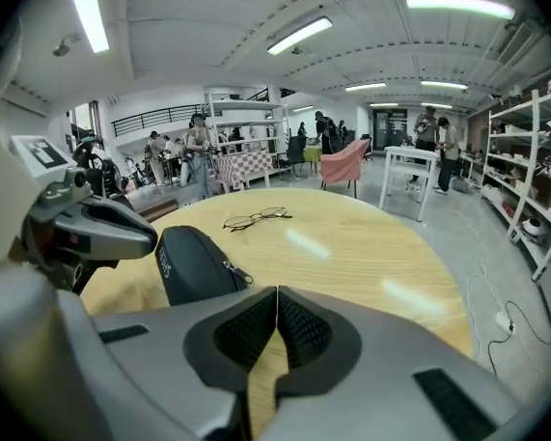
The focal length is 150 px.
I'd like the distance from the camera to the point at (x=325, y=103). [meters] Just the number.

4.901

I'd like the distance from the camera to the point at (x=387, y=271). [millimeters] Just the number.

140

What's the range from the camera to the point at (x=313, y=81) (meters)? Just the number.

3.489

